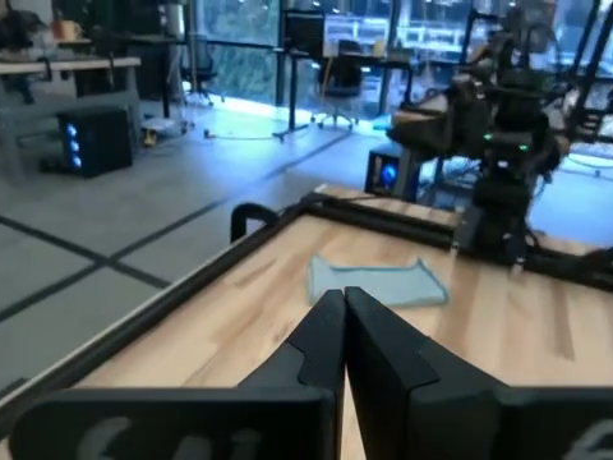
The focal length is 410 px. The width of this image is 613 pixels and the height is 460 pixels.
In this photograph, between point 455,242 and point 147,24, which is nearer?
point 455,242

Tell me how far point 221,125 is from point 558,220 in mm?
3407

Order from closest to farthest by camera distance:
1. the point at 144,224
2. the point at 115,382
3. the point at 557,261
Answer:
the point at 115,382
the point at 557,261
the point at 144,224

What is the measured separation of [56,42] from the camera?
2.905m

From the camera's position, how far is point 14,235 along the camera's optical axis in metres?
2.248

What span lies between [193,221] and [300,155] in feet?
5.330

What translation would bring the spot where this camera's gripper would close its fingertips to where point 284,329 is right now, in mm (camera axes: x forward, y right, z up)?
(434, -39, -110)

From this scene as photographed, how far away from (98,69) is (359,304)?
3.789 metres

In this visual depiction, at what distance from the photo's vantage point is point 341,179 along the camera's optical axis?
339.2 cm

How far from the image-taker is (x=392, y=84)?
4447 millimetres

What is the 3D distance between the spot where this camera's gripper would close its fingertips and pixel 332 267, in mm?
536

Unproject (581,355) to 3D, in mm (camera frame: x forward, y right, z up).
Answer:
(536, 360, -165)

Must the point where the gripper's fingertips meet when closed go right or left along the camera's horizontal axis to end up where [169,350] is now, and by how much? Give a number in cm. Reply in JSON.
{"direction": "left", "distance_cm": 17.4}

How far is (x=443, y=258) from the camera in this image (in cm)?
74.5

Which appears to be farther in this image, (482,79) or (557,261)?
(557,261)

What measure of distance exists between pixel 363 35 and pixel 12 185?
126.51 inches

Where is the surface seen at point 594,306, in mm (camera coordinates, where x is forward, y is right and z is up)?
(644, 451, -119)

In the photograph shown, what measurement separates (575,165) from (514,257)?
162.93 inches

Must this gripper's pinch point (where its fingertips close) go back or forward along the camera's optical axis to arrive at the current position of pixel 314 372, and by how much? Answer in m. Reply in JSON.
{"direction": "back", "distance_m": 0.047}

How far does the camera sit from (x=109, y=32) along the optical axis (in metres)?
3.230

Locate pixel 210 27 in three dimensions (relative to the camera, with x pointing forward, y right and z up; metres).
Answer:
(4.796, -1.121, 2.352)

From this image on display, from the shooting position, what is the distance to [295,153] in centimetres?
390.0

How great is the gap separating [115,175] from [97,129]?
14.04 inches

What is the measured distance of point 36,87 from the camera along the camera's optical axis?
3.105 metres

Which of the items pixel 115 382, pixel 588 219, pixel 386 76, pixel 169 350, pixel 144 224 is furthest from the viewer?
pixel 386 76

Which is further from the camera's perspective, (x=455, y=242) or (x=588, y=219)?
(x=588, y=219)

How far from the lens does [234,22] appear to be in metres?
4.681
